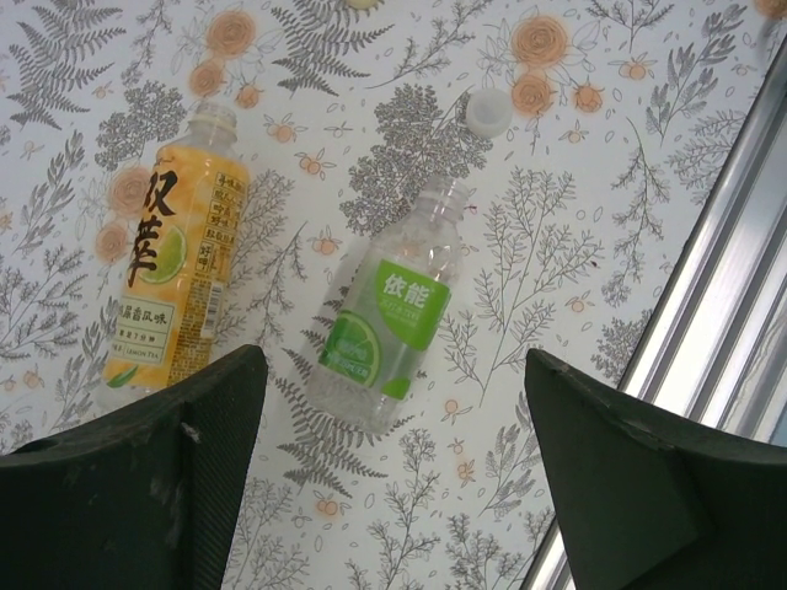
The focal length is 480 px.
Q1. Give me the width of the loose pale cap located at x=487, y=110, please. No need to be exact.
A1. 3 cm

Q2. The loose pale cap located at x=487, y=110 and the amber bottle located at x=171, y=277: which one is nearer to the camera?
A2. The amber bottle

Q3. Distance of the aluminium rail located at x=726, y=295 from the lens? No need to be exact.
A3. 31 cm

